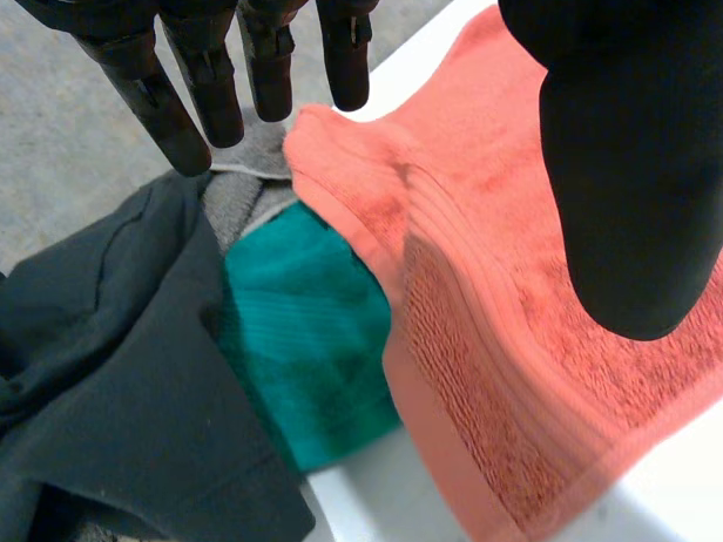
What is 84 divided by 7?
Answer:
12
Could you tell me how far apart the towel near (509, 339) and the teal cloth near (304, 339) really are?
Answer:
12.2cm
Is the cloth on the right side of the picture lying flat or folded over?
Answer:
Partly folded over
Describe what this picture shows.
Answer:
Black robot fingers reach over a coral towel on a white surface, with teal, grey and dark fabrics next to it.
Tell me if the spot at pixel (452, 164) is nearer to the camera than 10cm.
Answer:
No
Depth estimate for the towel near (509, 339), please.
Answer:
19.9cm
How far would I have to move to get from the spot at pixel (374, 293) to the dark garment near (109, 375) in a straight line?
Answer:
14.8cm
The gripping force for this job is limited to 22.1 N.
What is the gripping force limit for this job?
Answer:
The gripping force limit is 22.1 N.
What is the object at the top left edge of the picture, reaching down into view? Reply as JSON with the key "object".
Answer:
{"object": "black robot fingers"}
